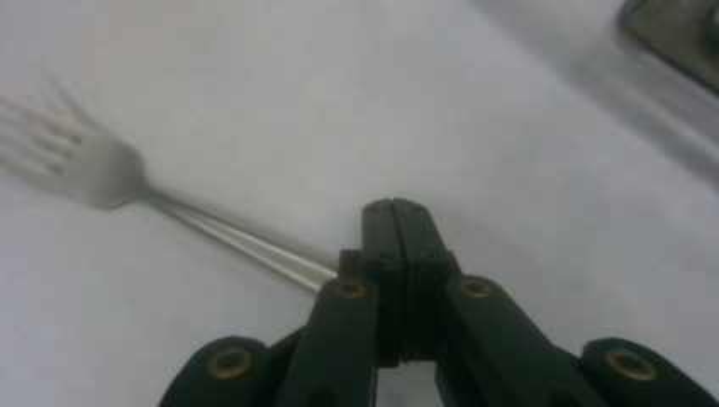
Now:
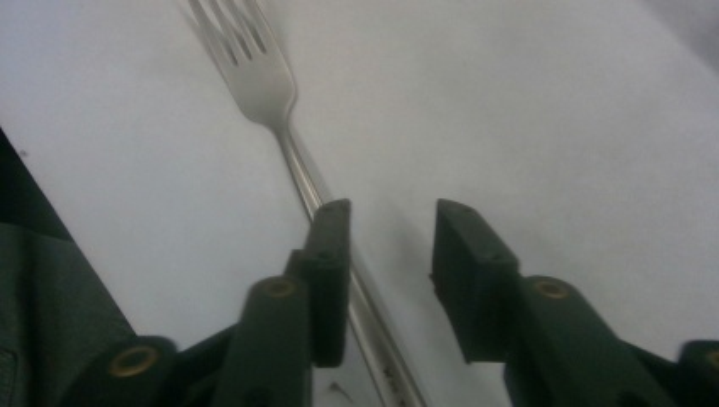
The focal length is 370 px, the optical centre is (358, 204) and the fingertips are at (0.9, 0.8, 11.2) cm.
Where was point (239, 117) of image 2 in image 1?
[97, 213]
